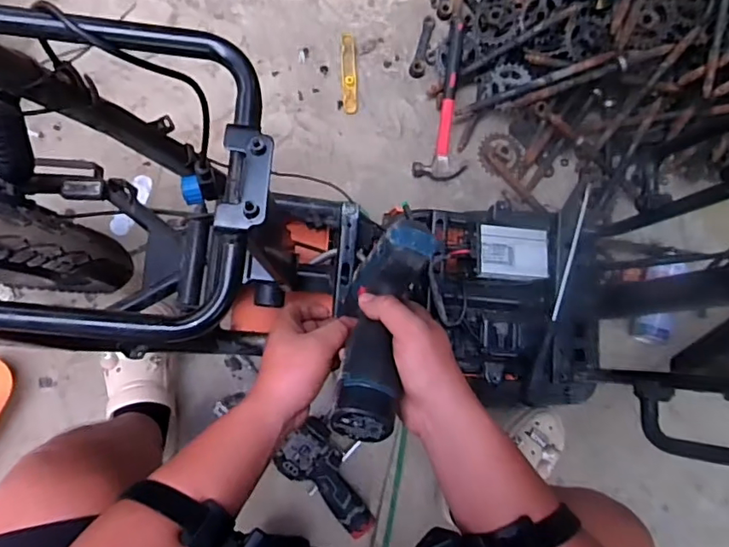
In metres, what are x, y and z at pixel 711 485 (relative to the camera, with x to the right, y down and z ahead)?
(0.737, 0.452, 1.168)

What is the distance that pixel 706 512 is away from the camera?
3.847 feet

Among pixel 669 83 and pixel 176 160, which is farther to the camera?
pixel 669 83

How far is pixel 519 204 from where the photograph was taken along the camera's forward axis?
3.818ft

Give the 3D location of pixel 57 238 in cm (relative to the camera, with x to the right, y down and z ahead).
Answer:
(-36.8, -4.1, 64.1)

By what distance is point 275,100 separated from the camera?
3.566 feet

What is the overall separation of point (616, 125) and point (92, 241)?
3.475 ft

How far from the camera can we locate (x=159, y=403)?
0.887 metres

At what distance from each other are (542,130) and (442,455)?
2.966ft

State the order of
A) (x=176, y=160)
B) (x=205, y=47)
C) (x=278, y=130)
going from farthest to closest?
1. (x=278, y=130)
2. (x=176, y=160)
3. (x=205, y=47)

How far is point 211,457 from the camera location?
431mm

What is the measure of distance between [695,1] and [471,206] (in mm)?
571

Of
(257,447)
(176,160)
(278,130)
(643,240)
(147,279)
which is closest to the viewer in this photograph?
(257,447)

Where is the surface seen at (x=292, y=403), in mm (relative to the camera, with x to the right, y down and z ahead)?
(-65, 116, 478)

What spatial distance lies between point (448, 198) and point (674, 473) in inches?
29.23

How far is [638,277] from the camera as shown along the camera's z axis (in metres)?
1.231

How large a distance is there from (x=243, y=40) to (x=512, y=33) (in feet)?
1.761

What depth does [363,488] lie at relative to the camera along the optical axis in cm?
102.0

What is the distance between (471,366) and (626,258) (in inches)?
25.78

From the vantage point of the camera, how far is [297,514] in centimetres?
100.9

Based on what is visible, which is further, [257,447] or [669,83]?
[669,83]

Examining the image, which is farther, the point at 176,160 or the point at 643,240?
the point at 643,240

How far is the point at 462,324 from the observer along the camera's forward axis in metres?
0.768
